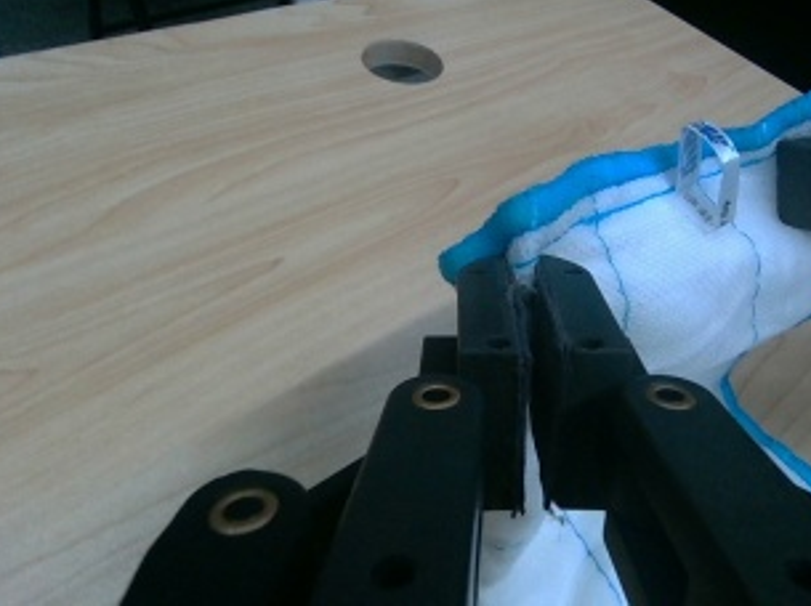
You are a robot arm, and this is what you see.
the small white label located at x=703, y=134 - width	1.3 cm
